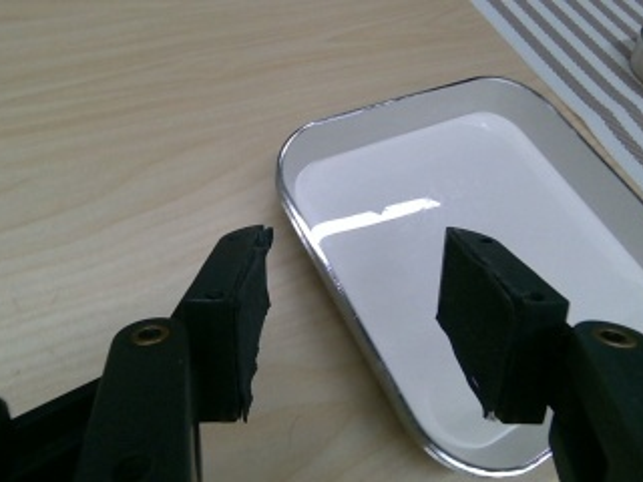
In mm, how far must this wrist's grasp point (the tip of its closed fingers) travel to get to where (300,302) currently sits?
70

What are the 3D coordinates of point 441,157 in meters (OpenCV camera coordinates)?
(0.061, -0.042, 0.222)

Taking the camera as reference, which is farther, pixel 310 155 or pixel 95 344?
pixel 310 155

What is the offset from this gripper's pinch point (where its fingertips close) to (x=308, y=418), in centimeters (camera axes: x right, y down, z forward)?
(-1.4, 5.7, 4.3)

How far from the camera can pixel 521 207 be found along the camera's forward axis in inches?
8.49

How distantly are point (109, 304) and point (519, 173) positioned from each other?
20.3cm

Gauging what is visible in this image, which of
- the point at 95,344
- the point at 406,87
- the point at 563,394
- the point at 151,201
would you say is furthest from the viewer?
the point at 406,87

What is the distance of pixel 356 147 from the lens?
21.4 cm

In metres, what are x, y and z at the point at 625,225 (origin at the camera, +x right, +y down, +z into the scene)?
(0.142, -0.007, 0.203)

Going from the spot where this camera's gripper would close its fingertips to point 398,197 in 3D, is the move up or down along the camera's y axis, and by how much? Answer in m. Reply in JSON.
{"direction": "up", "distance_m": 0.027}

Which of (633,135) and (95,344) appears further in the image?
(633,135)

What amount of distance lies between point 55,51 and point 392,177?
0.613ft

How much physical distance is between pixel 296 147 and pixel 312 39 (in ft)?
0.345

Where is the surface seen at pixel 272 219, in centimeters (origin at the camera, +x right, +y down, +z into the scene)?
(-2.2, -0.9, 19.5)

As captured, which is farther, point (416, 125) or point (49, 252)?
point (416, 125)

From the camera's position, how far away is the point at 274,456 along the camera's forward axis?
0.486 ft

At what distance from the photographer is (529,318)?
7.2 cm

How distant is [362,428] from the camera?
0.157 m

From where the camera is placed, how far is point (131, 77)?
22.3cm

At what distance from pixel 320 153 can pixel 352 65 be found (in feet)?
0.269

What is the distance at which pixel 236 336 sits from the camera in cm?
7.6

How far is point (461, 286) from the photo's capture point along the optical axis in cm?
9.3

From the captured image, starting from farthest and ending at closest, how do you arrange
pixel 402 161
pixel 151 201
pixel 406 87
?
pixel 406 87
pixel 402 161
pixel 151 201

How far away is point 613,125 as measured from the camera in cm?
26.4

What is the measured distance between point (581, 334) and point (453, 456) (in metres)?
0.089

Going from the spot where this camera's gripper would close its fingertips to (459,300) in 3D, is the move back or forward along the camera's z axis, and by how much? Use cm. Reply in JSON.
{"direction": "back", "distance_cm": 1.9}
